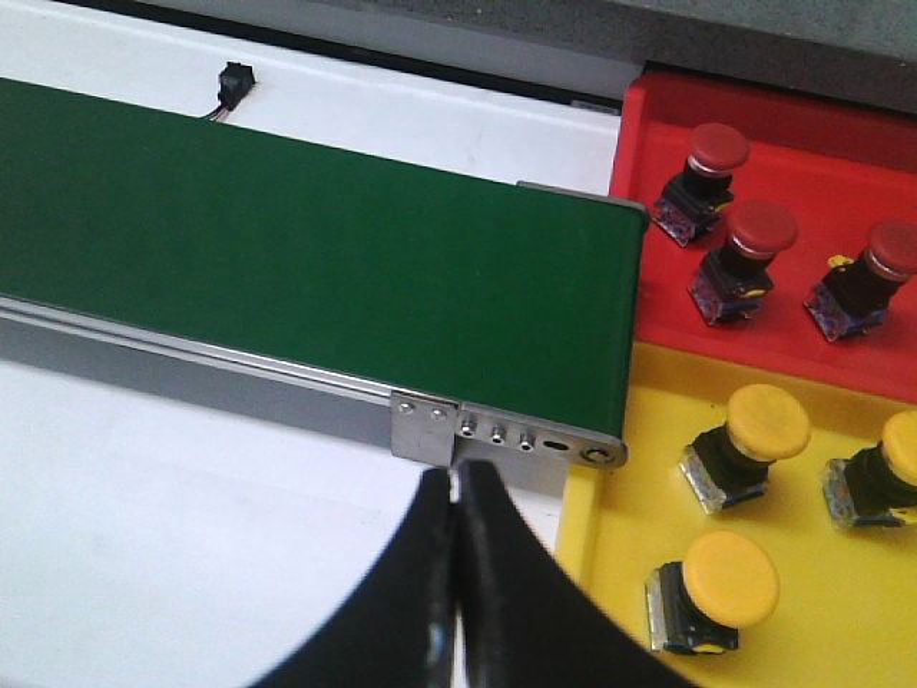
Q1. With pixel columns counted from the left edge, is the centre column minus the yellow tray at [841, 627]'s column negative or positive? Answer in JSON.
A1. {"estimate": "negative"}

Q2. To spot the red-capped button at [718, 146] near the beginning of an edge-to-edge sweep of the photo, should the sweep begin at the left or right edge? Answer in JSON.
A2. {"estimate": "right"}

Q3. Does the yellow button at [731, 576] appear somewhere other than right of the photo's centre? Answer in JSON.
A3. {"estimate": "no"}

